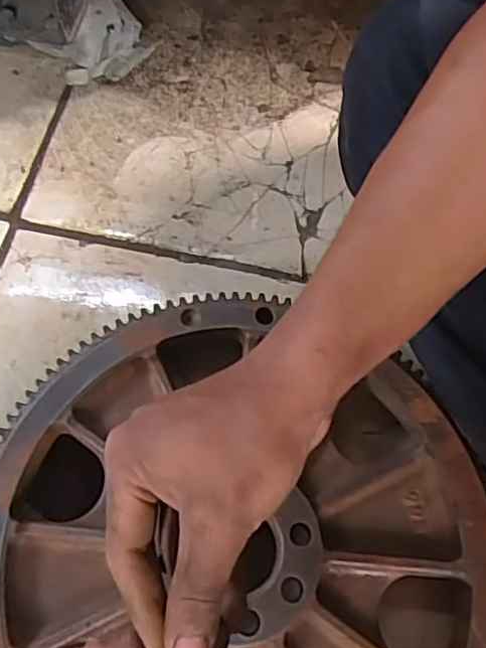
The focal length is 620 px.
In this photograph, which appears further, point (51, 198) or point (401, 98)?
point (51, 198)

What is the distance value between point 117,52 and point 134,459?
376 millimetres

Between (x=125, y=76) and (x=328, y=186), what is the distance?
209 millimetres

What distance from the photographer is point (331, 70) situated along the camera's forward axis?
0.565 metres

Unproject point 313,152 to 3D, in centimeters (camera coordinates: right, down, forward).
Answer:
(6.2, -15.0, 53.7)

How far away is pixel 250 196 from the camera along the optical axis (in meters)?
0.517

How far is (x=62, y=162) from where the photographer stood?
520 millimetres

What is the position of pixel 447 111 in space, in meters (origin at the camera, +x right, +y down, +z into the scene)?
(0.093, -0.097, 0.278)

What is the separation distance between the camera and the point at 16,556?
368 millimetres

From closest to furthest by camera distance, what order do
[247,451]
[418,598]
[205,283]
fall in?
[247,451] → [418,598] → [205,283]

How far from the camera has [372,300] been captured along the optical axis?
27.2 cm

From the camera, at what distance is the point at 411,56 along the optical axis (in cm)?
34.4

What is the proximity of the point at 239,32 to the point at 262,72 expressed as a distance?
5.2cm

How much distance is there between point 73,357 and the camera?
41.6 centimetres

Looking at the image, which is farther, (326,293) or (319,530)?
(319,530)

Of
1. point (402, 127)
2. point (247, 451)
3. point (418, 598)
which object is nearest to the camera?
point (247, 451)

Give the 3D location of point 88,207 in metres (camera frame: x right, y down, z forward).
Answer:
(-0.127, -0.095, 0.504)

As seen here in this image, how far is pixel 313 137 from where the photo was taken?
0.544 metres

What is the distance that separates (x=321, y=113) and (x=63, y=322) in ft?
0.952

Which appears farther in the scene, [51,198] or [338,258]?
[51,198]

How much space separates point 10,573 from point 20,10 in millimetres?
377

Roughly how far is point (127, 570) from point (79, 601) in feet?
0.364

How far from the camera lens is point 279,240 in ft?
1.653
